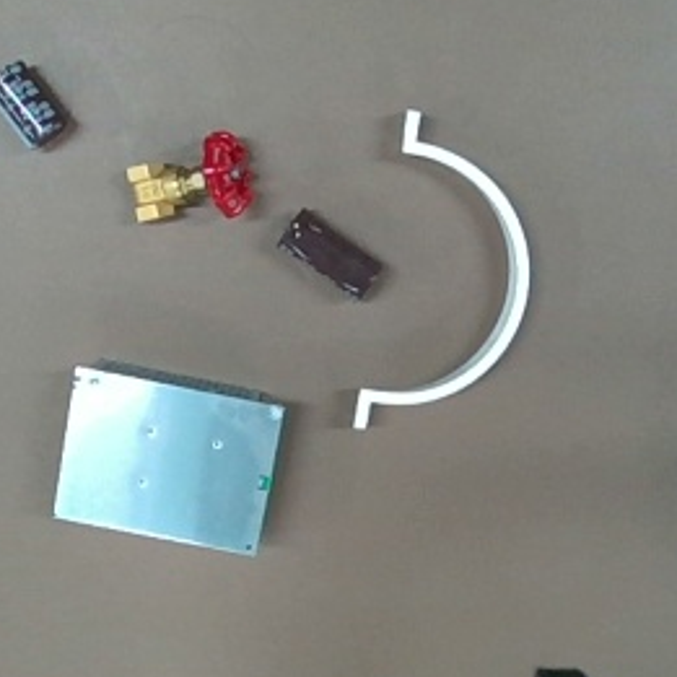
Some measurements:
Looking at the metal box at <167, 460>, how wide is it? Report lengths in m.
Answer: Around 0.128m, I'd say.
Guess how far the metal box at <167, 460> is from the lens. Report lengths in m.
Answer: Somewhere near 0.619m.
